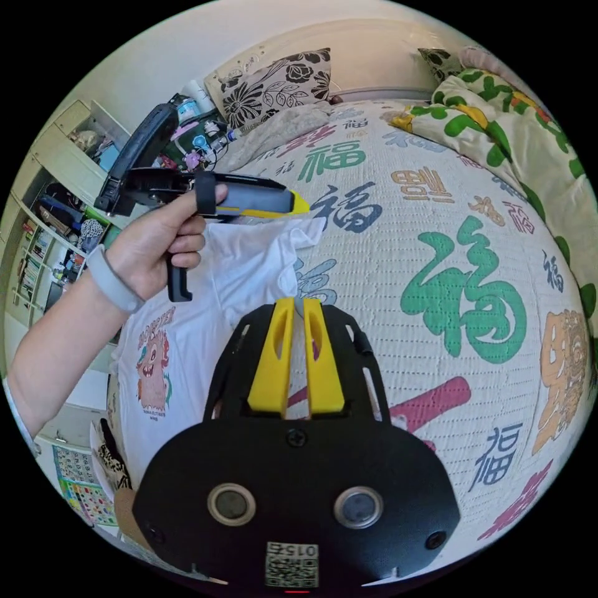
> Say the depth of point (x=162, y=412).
approx. 20 centimetres
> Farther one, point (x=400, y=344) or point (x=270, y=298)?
point (x=270, y=298)
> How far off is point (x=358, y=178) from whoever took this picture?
approx. 22 centimetres
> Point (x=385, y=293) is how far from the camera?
approx. 15 centimetres
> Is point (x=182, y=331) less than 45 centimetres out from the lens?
yes
